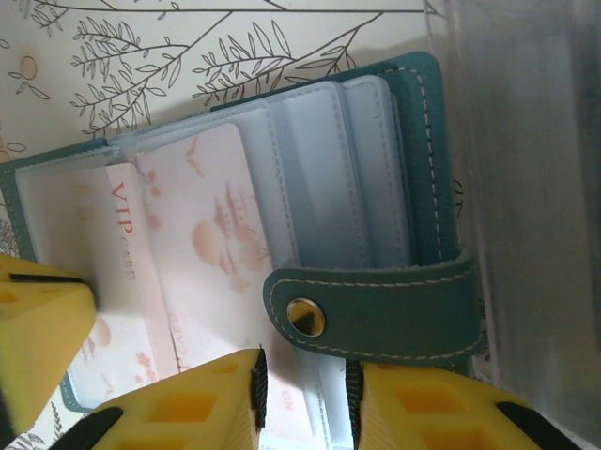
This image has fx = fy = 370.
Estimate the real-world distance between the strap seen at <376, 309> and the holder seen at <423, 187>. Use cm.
Around 2.8 centimeters.

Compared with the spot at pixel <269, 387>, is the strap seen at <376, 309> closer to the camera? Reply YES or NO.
YES

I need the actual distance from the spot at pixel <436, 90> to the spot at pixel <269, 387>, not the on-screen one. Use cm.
I'd say 8.8 centimeters.

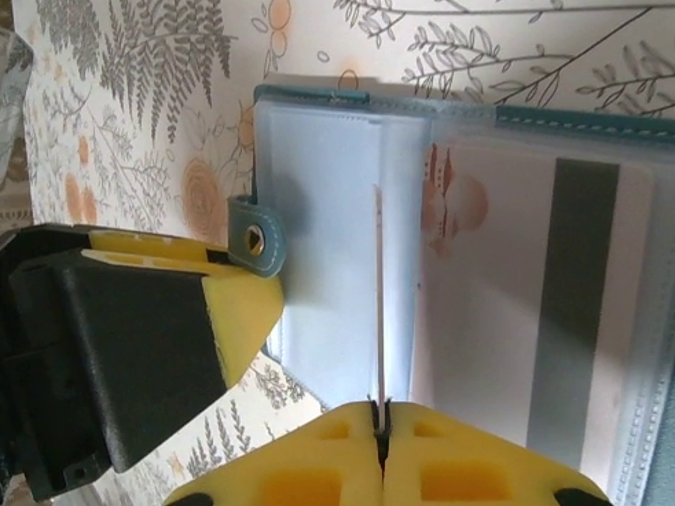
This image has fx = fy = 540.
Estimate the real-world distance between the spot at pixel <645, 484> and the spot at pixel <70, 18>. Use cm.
Around 39.3 centimeters.

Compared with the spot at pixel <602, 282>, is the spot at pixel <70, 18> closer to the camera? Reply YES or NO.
NO

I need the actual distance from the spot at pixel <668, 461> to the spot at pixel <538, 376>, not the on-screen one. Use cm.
I'd say 3.0 centimeters.

